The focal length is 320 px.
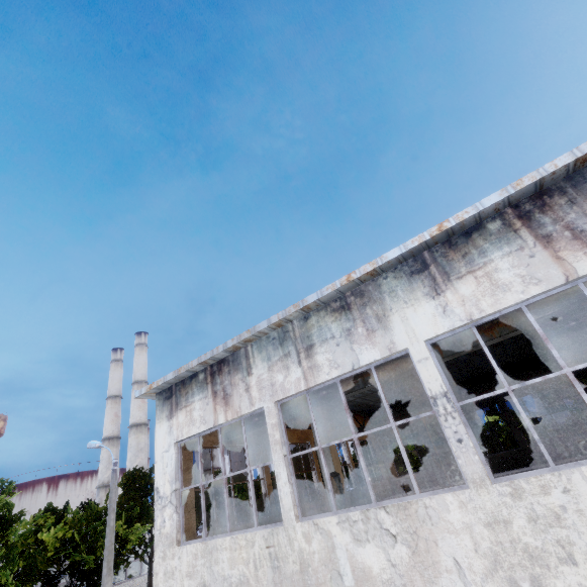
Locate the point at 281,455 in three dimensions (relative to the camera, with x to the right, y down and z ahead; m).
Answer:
(-0.31, 3.95, 7.92)

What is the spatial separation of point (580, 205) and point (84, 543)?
93.7 feet

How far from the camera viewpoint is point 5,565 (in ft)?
58.0

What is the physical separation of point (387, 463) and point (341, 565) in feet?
62.9

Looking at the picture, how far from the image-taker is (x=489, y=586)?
518cm

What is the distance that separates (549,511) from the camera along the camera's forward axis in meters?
5.06

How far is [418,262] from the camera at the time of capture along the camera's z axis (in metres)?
7.49

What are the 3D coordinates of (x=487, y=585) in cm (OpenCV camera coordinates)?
(301, 455, 519)

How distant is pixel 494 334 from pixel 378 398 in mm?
14382

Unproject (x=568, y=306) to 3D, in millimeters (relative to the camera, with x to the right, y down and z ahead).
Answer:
(6658, 331, 8042)

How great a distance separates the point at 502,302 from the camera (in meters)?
6.28

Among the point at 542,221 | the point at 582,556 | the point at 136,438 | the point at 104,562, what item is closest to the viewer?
the point at 582,556

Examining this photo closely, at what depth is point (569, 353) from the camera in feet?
64.7

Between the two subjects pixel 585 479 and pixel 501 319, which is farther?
pixel 501 319

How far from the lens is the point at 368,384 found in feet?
33.5

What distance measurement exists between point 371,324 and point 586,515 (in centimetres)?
446

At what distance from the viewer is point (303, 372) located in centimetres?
831

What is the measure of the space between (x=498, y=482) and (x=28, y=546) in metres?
24.9

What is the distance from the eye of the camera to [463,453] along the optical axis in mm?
5897

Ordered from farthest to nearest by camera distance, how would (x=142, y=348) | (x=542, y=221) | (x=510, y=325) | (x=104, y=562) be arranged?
1. (x=142, y=348)
2. (x=104, y=562)
3. (x=510, y=325)
4. (x=542, y=221)

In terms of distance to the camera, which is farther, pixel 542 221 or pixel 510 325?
pixel 510 325

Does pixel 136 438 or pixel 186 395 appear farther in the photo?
pixel 136 438

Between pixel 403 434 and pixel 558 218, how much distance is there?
2911cm
